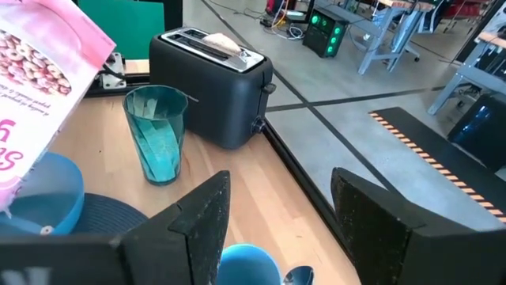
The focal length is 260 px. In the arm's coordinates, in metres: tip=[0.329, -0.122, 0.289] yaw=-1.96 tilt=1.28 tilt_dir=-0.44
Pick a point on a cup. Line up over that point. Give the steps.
Cup: at (248, 267)
Spot straight below the gripper: below the image
Error right in the image ≈ 0.023 m
Error up in the image ≈ 0.074 m
Image right, in the arm's axes = (cos(yaw), sin(yaw)) = (cos(-1.96), sin(-1.96)) = (-0.379, -0.925)
Image up, in the arm's axes = (-sin(yaw), cos(yaw)) = (0.925, -0.379)
Move = error right × image right + error up × image up = 0.023 × (-0.379, -0.925) + 0.074 × (0.925, -0.379) = (0.060, -0.049) m
Target = tip + move = (0.329, -0.122) + (0.060, -0.049) = (0.389, -0.171) m
Length of the move = √(0.060² + (-0.049)²) = 0.077 m
Lined up already (within 0.02 m)? 0.077 ≥ 0.02, so no
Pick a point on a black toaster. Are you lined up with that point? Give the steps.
Black toaster: at (224, 80)
Spot straight below the gripper: below the image
Error right in the image ≈ -0.041 m
Error up in the image ≈ 0.339 m
Image right, in the arm's axes = (cos(yaw), sin(yaw)) = (cos(-1.96), sin(-1.96)) = (-0.379, -0.925)
Image up, in the arm's axes = (-sin(yaw), cos(yaw)) = (0.925, -0.379)
Move = error right × image right + error up × image up = -0.041 × (-0.379, -0.925) + 0.339 × (0.925, -0.379) = (0.329, -0.091) m
Target = tip + move = (0.329, -0.122) + (0.329, -0.091) = (0.658, -0.213) m
Length of the move = √(0.329² + (-0.091)²) = 0.341 m
Lined up (within 0.02 m)? 0.341 ≥ 0.02, so no
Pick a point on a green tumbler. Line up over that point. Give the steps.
Green tumbler: at (155, 103)
Spot straight below the gripper: below the image
Error right in the image ≈ -0.143 m
Error up in the image ≈ 0.287 m
Image right, in the arm's axes = (cos(yaw), sin(yaw)) = (cos(-1.96), sin(-1.96)) = (-0.379, -0.925)
Image up, in the arm's axes = (-sin(yaw), cos(yaw)) = (0.925, -0.379)
Move = error right × image right + error up × image up = -0.143 × (-0.379, -0.925) + 0.287 × (0.925, -0.379) = (0.320, 0.024) m
Target = tip + move = (0.329, -0.122) + (0.320, 0.024) = (0.649, -0.098) m
Length of the move = √(0.320² + 0.024²) = 0.321 m
Lined up already (within 0.02 m)? 0.321 ≥ 0.02, so no
